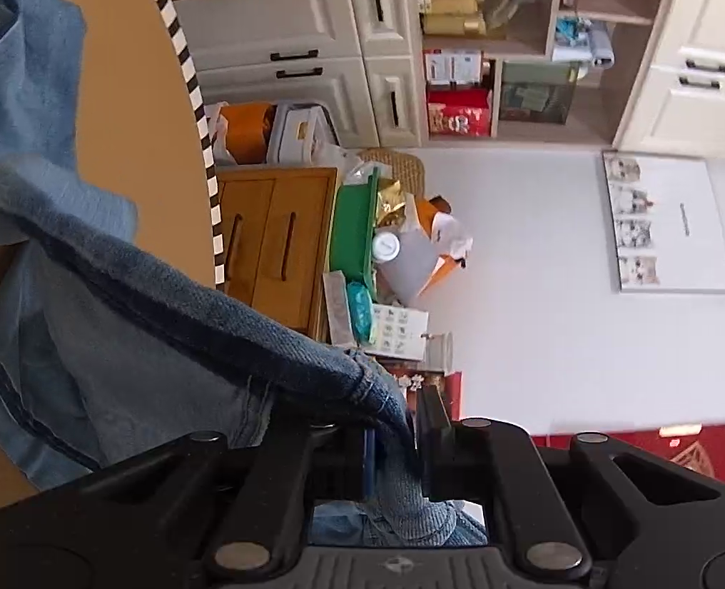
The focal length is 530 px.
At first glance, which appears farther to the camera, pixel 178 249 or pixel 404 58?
pixel 404 58

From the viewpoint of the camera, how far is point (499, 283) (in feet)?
4.985

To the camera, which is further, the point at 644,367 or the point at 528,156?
the point at 528,156

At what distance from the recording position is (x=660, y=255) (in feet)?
4.748

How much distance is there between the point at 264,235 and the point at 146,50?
0.721 metres

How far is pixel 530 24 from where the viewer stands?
1.346 m

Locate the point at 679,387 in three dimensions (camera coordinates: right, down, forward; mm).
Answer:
(904, 275, 1322)

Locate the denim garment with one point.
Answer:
[38, 347]

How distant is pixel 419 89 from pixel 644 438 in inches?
46.97

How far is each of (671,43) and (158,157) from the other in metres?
1.298

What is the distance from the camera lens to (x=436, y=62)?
1.397 metres

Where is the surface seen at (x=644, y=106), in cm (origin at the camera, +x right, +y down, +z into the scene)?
(84.8, -57.0, 138.1)

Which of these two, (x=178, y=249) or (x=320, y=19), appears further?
(x=320, y=19)

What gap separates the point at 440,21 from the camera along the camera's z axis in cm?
132.2

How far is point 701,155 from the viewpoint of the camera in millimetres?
1526

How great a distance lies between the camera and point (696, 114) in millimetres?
1363

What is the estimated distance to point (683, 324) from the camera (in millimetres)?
1378

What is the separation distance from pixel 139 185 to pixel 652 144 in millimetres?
1591

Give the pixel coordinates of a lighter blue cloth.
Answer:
[9,75]
